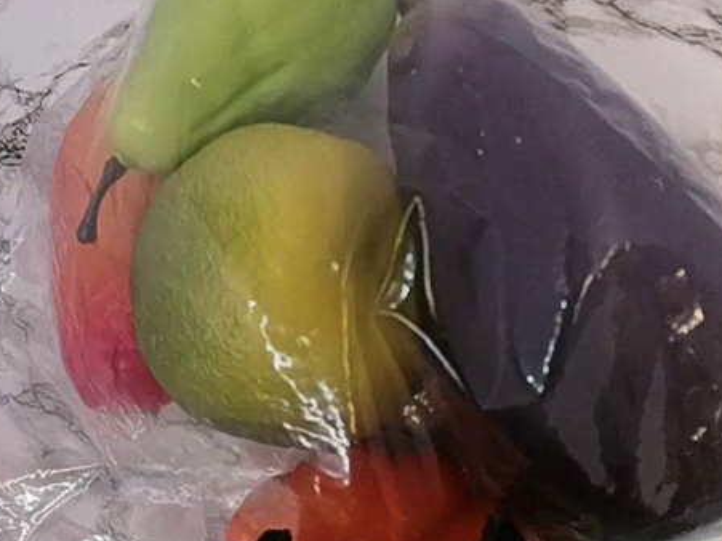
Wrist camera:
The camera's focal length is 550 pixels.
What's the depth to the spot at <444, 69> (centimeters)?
10.2 centimeters.

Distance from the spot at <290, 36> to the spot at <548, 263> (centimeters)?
7.4 centimeters.

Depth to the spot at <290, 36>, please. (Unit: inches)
4.5 inches.

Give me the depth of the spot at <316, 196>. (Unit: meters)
0.093 meters.

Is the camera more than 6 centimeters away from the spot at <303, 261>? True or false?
True.

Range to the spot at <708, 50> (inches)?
5.9 inches.

